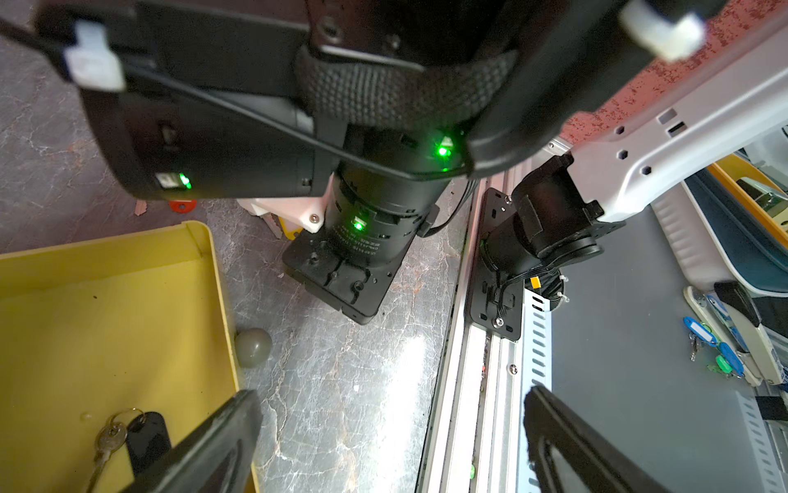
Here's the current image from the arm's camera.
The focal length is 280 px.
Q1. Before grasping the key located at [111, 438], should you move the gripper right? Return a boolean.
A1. false

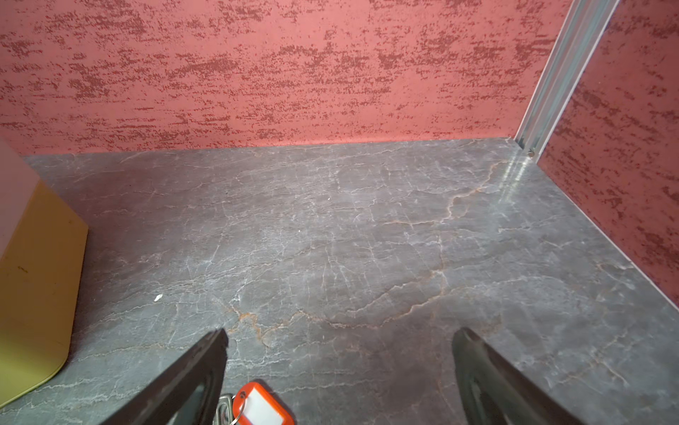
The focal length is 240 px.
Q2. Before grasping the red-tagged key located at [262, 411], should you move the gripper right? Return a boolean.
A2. false

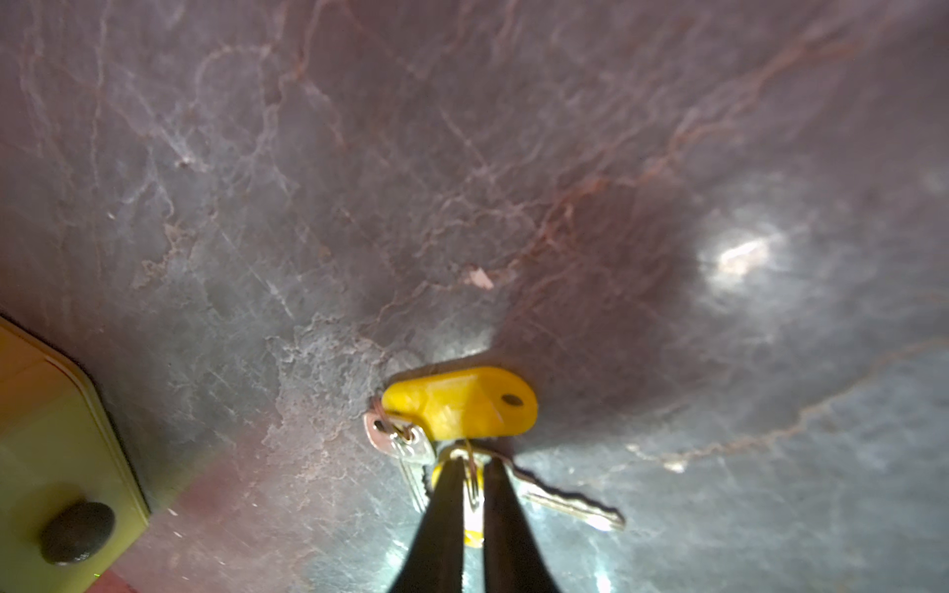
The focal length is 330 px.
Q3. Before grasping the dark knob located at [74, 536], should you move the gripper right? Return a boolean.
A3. false

